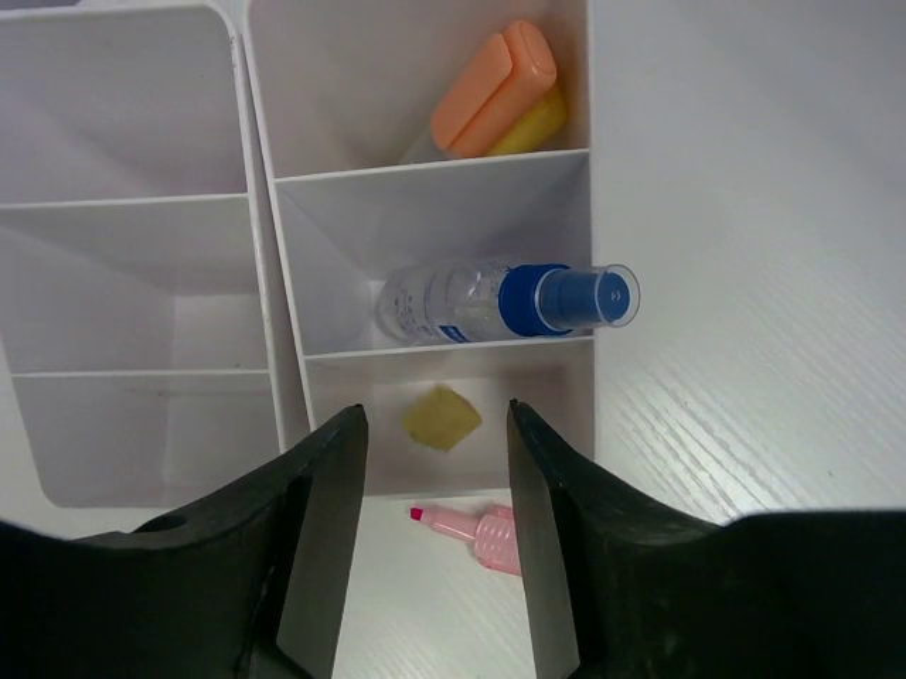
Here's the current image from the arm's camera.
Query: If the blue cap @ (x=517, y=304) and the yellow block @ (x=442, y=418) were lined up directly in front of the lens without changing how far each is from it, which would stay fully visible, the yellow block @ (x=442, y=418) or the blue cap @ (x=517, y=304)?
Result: the blue cap
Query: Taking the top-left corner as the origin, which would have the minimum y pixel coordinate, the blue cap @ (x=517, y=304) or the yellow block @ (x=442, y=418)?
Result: the blue cap
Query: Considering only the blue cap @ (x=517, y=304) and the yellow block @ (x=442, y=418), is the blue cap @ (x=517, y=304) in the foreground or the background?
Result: the foreground
